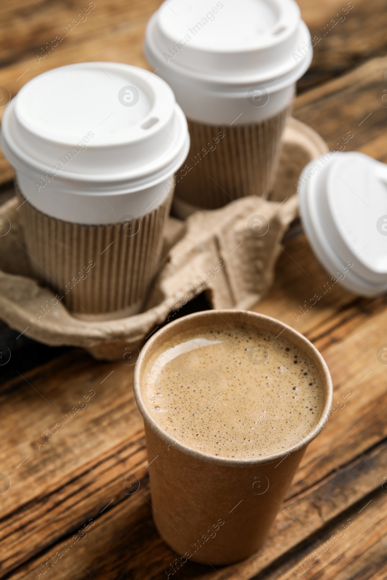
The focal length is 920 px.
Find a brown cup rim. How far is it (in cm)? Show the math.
Position in the image: (251, 321)
Edges: (134, 370), (331, 391)
Apparent size = √((331 − 134)² + (391 − 370)²) = 198 px
True size ≈ 8.2 cm
Distance from the camera = focal length × true size / apparent size = 920 × 8.2 / 198 = 38.1 cm
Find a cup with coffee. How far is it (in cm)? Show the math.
Position in the image: (226, 427)
Edges: (203, 562), (245, 312)
Apparent size = √((245 − 203)² + (562 − 312)²) = 254 px
True size ≈ 10.6 cm
Distance from the camera = focal length × true size / apparent size = 920 × 10.6 / 254 = 38.4 cm
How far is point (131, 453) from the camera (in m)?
0.464
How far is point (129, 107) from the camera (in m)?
0.446
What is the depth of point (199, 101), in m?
0.494
